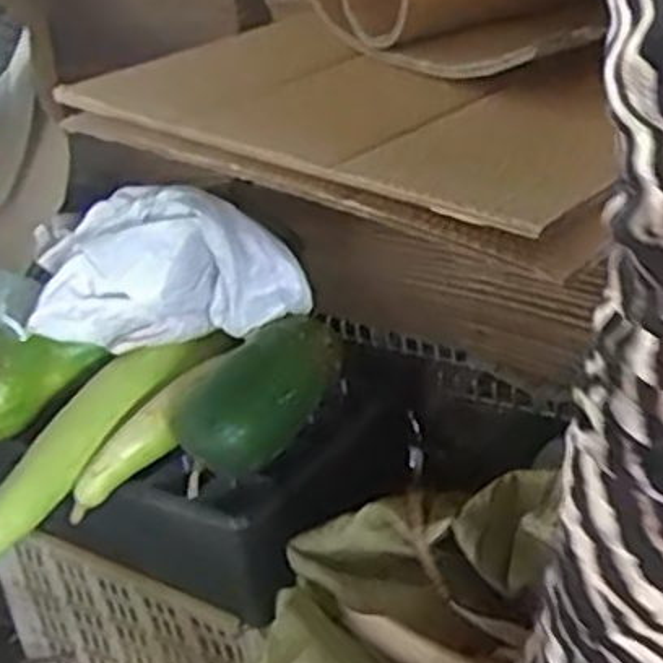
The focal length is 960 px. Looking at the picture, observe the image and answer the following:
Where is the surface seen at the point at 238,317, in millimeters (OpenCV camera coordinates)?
(-96, -14, 1003)

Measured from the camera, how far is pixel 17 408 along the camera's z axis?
0.997 m

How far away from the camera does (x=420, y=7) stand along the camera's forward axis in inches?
27.19

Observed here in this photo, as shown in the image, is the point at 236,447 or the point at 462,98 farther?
the point at 236,447

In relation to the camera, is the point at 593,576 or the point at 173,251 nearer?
the point at 593,576

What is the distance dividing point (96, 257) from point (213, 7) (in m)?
0.533

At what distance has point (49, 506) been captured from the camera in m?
0.883

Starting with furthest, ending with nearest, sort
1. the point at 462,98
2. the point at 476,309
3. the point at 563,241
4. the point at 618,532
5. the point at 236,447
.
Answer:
the point at 476,309 > the point at 236,447 > the point at 462,98 > the point at 563,241 > the point at 618,532

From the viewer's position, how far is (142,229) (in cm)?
97.2

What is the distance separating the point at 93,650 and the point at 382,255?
579 millimetres

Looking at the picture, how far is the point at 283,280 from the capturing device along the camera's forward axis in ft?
3.328

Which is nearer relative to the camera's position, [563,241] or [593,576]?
[593,576]

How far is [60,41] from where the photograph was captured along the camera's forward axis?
115.3 centimetres

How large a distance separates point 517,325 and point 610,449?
2.141 ft

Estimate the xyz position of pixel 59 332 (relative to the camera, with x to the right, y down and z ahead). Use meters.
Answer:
(-0.275, 0.002, 0.998)

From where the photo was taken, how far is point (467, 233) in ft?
1.636

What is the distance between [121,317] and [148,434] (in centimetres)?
12.9

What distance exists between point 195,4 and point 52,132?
26.3 cm

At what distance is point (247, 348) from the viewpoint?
0.954 metres

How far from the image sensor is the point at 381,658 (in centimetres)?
65.2

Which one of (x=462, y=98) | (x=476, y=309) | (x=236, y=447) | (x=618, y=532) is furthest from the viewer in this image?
(x=476, y=309)

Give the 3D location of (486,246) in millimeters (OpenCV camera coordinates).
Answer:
(79, -44, 489)

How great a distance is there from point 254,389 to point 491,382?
0.849 feet
